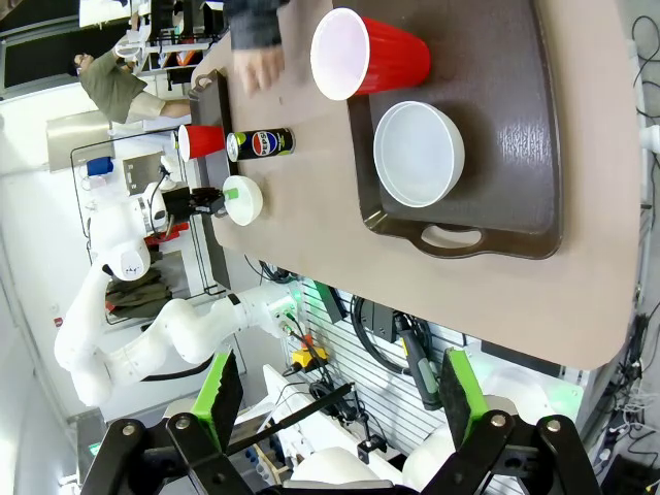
**Is point [341, 389] in excess of 75 in from the lens? Format: JSON**
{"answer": false}

**What's the as-the-crow-flies distance from point [456, 50] to point [341, 389], in inches? Format: JSON**
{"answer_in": 29.9}

**Range to point [589, 376], in inches? Format: JSON**
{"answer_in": 17.5}

**Is it point [551, 150] or point [23, 369] that's closer to the camera? Format: JSON**
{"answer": "point [551, 150]"}

**Camera distance of point [105, 175], in inches? Format: JSON**
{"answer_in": 140.9}

**Let me know the depth of point [456, 50]. Report lengths in inches. Format: JSON**
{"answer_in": 13.7}

